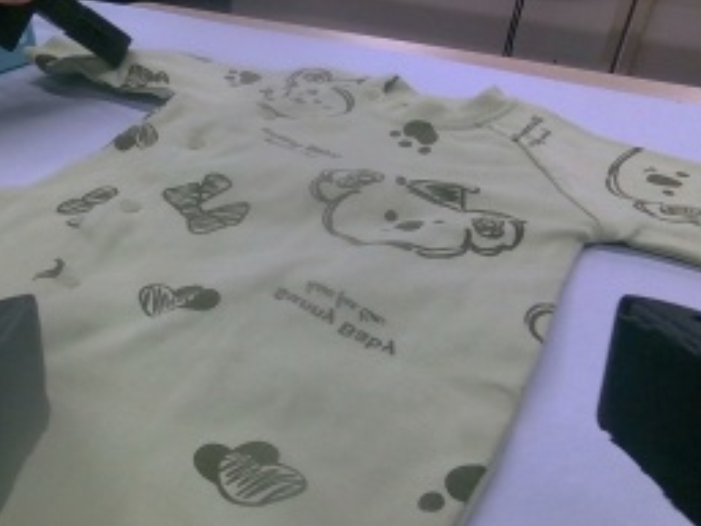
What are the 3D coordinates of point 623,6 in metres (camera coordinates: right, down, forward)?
(0.573, -0.546, 1.363)

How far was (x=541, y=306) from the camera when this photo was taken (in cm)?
22.8

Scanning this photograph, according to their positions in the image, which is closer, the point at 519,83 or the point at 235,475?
the point at 235,475

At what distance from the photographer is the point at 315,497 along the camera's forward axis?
0.512ft

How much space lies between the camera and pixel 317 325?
0.213 m

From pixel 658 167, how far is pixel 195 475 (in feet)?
0.941

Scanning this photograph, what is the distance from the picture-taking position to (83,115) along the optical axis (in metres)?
0.366

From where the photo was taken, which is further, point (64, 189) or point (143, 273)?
point (64, 189)

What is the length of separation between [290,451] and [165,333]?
0.066 metres

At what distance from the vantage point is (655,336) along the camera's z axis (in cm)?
8.7

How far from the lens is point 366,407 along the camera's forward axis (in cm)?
18.6

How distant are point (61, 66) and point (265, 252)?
0.276m

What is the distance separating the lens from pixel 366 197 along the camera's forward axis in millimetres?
285

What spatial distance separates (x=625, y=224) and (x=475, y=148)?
9.0cm

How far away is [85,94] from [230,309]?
0.265 meters

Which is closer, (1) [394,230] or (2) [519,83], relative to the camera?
(1) [394,230]

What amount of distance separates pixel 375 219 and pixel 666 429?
19.4 cm

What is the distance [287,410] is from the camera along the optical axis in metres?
0.182

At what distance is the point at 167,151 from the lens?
0.314m

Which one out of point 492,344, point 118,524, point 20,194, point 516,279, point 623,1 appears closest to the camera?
point 118,524

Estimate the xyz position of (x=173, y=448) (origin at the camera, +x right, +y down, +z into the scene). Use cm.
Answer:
(-5.1, 5.3, 16.4)

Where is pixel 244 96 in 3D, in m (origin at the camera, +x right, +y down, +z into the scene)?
(-0.069, -0.107, 0.377)

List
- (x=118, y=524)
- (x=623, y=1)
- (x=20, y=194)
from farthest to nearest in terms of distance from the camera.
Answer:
1. (x=623, y=1)
2. (x=20, y=194)
3. (x=118, y=524)
